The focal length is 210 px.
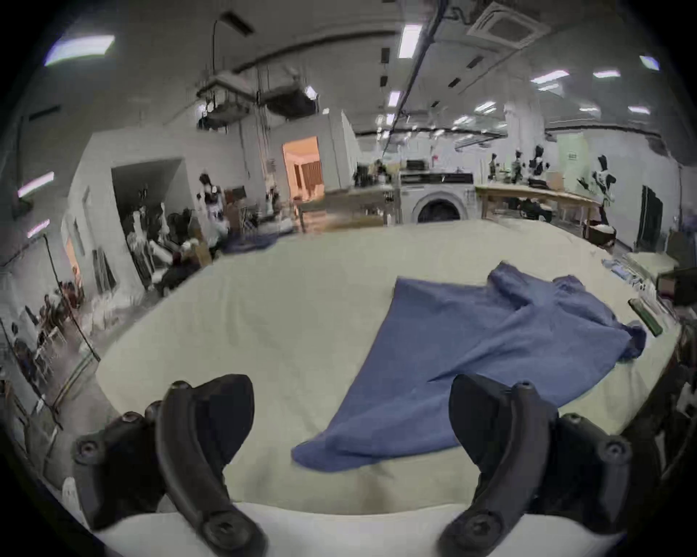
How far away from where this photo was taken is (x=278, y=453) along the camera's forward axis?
18.5 cm

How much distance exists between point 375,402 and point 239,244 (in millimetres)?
1073

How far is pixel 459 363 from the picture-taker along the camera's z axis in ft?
0.838

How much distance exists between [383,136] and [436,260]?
7.920 m

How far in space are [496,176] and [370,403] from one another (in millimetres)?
7262

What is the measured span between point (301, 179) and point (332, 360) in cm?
672.0

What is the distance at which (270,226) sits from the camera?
147.31 inches

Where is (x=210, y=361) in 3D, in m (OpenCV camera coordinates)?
(-0.274, 0.164, 0.331)

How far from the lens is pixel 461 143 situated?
592.7 centimetres

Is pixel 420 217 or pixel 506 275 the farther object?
pixel 420 217

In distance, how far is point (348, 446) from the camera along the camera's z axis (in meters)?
0.177

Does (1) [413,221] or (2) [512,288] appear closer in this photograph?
(2) [512,288]

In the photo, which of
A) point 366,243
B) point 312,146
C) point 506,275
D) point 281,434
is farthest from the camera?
point 312,146

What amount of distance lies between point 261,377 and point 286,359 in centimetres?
5.5

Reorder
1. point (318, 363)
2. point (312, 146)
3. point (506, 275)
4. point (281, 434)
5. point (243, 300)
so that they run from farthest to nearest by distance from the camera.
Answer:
point (312, 146)
point (243, 300)
point (506, 275)
point (318, 363)
point (281, 434)

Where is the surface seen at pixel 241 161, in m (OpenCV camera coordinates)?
(-3.227, -3.543, 5.032)

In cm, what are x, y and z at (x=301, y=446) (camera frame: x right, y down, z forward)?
(-5.6, 19.8, 18.8)

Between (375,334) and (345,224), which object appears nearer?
(375,334)

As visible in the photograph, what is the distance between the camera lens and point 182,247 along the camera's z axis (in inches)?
93.75

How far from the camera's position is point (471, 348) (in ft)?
0.910

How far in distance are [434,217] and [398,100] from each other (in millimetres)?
7193

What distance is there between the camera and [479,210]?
4.566ft

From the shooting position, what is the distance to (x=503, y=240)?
2.246 feet
